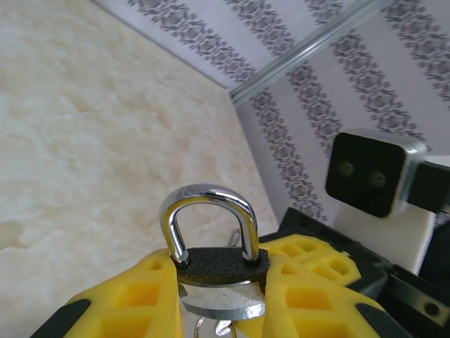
The padlock is roughly 3 cm across.
The distance from the camera to the padlock is 8 cm.
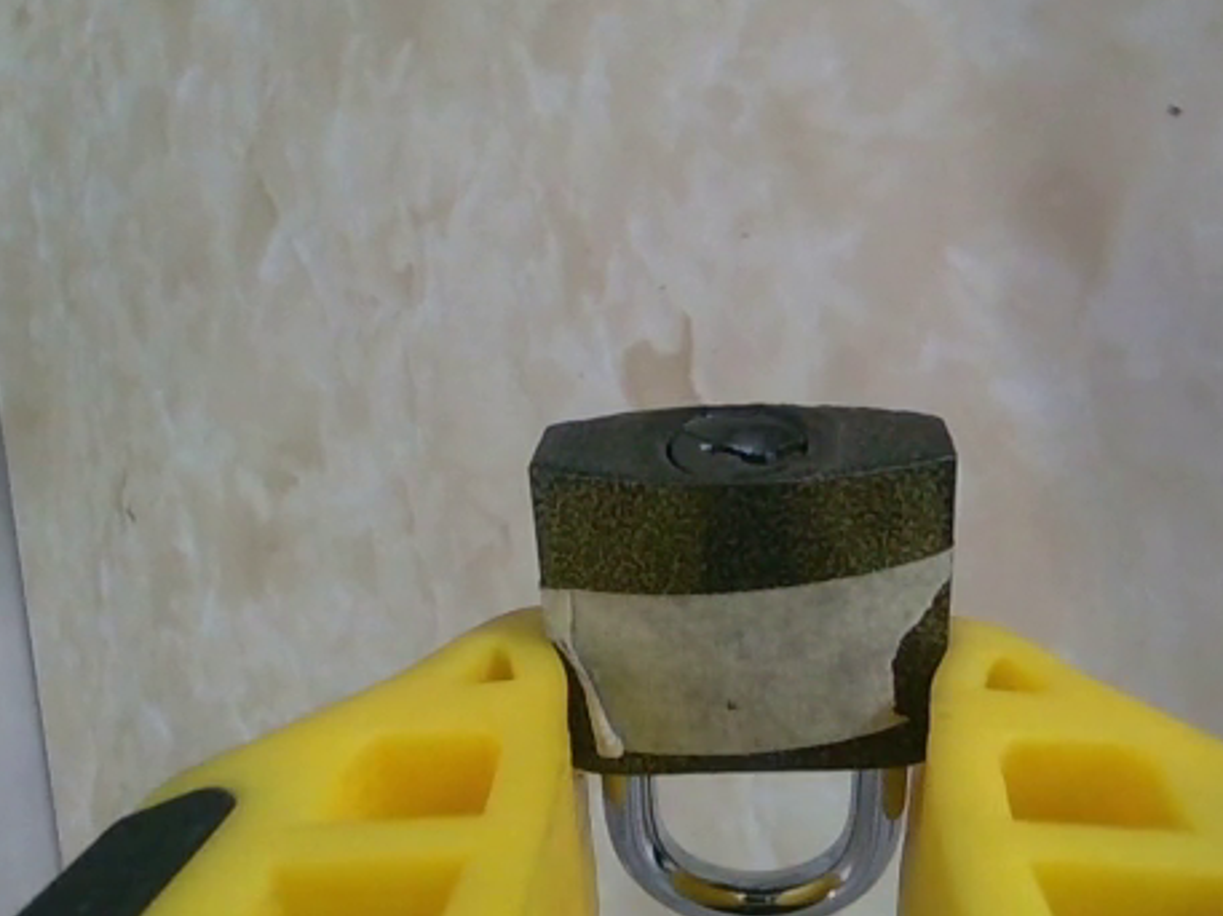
The dark padlock is roughly 3 cm across.
The distance from the camera to the dark padlock is 8 cm.
